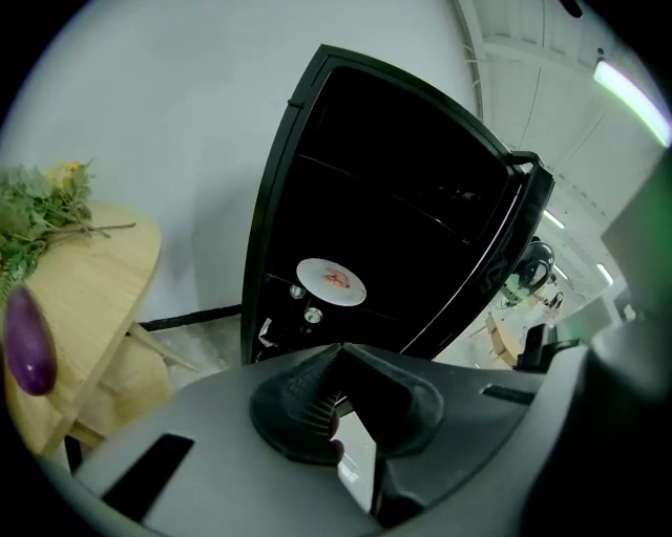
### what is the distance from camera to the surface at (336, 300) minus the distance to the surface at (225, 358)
About -0.356 m.

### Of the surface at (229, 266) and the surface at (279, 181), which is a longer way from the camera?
The surface at (229, 266).

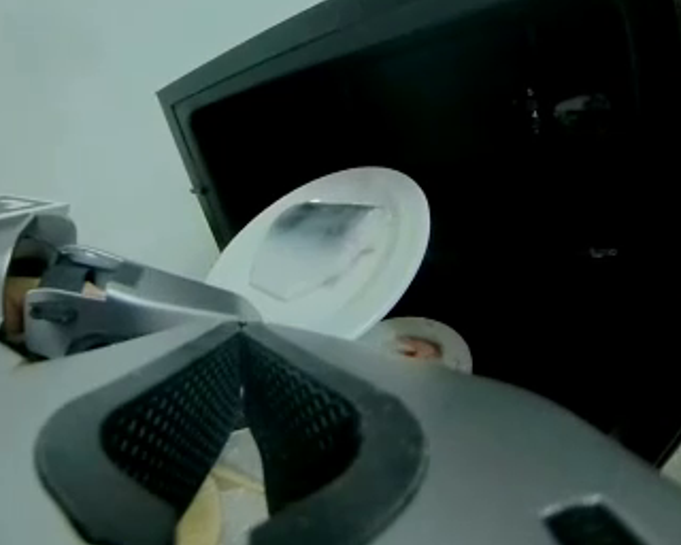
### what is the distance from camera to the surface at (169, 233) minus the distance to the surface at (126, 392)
About 0.643 m.

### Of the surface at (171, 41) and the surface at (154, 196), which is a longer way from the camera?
The surface at (154, 196).

